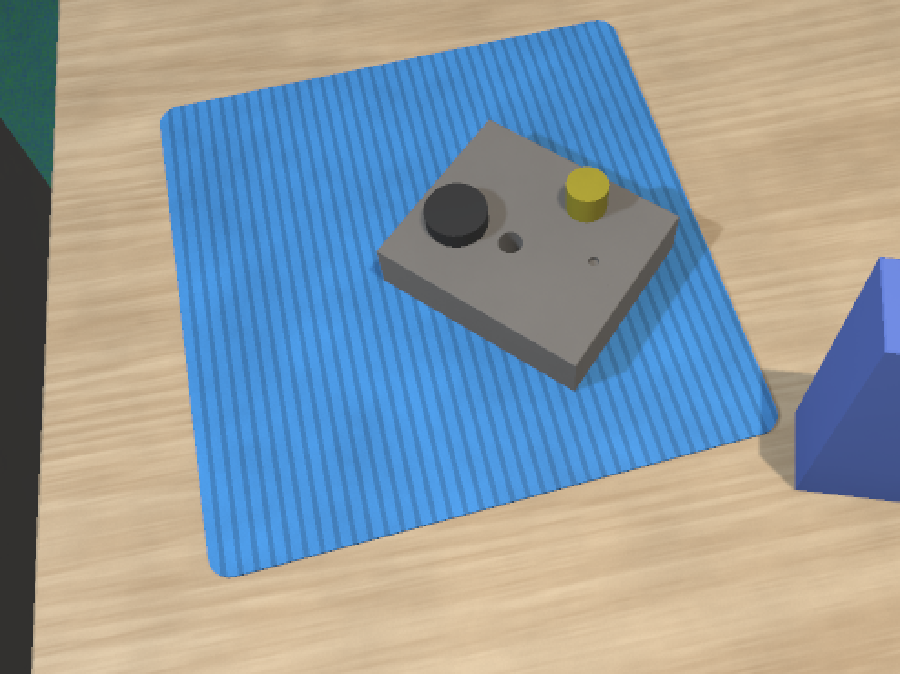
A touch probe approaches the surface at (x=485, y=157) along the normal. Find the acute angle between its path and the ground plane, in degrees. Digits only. 90
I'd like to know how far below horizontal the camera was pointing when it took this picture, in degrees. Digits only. 62
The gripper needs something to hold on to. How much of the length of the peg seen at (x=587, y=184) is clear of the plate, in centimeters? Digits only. 2.0
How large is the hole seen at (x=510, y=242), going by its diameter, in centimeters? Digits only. 1.4
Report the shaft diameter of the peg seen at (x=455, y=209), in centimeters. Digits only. 3.5
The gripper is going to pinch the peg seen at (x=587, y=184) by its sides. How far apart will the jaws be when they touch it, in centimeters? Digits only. 2.3
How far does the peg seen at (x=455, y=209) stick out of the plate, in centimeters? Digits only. 1.1
